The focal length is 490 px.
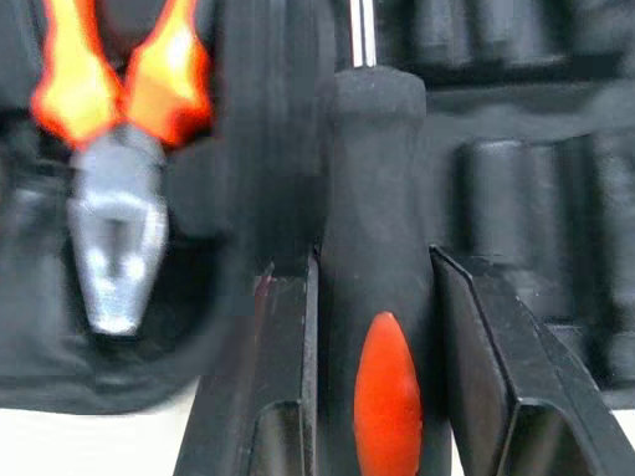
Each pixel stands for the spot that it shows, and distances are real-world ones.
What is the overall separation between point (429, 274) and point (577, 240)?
2.35 inches

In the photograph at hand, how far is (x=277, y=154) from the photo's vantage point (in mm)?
115

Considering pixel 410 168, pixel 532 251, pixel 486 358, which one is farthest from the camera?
pixel 532 251

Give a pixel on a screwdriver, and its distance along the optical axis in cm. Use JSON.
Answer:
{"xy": [373, 349], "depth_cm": 7.4}

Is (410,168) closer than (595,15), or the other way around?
(410,168)

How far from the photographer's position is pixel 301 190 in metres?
0.116

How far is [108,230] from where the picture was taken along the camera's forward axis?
0.370 ft

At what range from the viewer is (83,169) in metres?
0.117

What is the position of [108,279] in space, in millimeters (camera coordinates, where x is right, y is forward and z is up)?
(-47, 110, -9)

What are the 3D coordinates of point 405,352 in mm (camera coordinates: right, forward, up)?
(13, 73, -17)

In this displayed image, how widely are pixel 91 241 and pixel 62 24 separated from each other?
0.184ft

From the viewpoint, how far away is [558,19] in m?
0.122

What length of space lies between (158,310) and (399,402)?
0.062m

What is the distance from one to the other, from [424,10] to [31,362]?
0.418ft

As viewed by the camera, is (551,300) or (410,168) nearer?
(410,168)

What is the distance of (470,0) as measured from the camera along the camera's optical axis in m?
0.125

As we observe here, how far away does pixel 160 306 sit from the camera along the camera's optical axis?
11.0 cm

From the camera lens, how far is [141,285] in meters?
0.109
